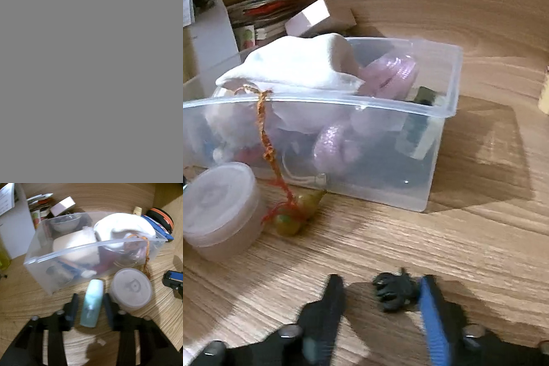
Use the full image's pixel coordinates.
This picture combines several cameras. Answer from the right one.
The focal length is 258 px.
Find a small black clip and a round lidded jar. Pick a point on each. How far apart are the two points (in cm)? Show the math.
Small black clip: pixel (396, 286), depth ≈ 12.2 cm
Round lidded jar: pixel (217, 209), depth ≈ 13.1 cm
Offset in the image plane ≈ 11.1 cm
Depth offset = 13.1 - 12.2 = 0.9 cm
Distance = √(offset in the image plane² + depth offset²) = √(11.1² + 0.9²) = 11.1 cm
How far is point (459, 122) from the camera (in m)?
0.24
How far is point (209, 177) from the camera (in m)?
0.15
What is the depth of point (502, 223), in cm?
15.4
